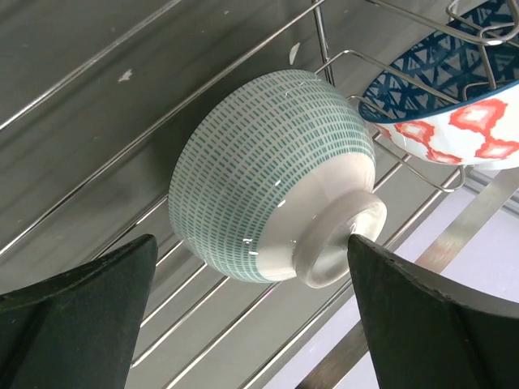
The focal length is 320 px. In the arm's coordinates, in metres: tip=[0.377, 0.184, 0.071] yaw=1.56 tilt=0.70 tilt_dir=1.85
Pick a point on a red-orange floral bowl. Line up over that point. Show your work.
Red-orange floral bowl: at (474, 131)
Where the gripper would land: (251, 240)
Gap right in the picture ~ 0.069 m
Gap up in the picture ~ 0.055 m
Picture right, in the arm's axes = (cos(yaw), sin(yaw)) = (cos(1.56), sin(1.56)) = (0.011, 1.000)
Picture up, in the arm's axes = (-sin(yaw), cos(yaw)) = (-1.000, 0.011)
Move = gap right * picture right + gap up * picture up = 0.069 * (0.011, 1.000) + 0.055 * (-1.000, 0.011) = (-0.054, 0.070) m
Target = tip + move = (0.377, 0.184) + (-0.054, 0.070) = (0.323, 0.254) m
Length of the move = sqrt((-0.054)**2 + 0.070**2) = 0.088 m
Lined up already (within 0.02 m)? 0.088 >= 0.02, so no
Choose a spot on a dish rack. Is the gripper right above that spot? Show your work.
Dish rack: at (328, 72)
Where the gripper would land: (251, 240)
Gap right in the picture ~ 0.090 m
Gap up in the picture ~ 0.049 m
Picture right, in the arm's axes = (cos(yaw), sin(yaw)) = (cos(1.56), sin(1.56)) = (0.011, 1.000)
Picture up, in the arm's axes = (-sin(yaw), cos(yaw)) = (-1.000, 0.011)
Move = gap right * picture right + gap up * picture up = 0.090 * (0.011, 1.000) + 0.049 * (-1.000, 0.011) = (-0.048, 0.091) m
Target = tip + move = (0.377, 0.184) + (-0.048, 0.091) = (0.329, 0.275) m
Length of the move = sqrt((-0.048)**2 + 0.091**2) = 0.103 m
Lined up (within 0.02 m)? 0.103 >= 0.02, so no
